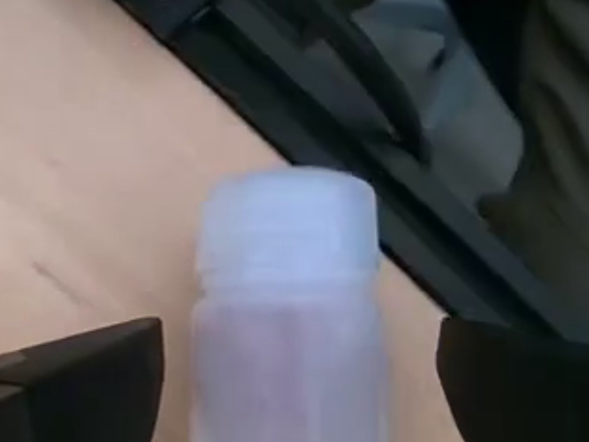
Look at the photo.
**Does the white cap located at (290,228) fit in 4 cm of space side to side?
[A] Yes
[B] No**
[A] Yes

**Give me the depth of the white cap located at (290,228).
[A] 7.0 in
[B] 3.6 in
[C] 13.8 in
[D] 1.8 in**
[B] 3.6 in

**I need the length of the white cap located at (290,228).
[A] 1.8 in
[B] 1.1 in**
[B] 1.1 in

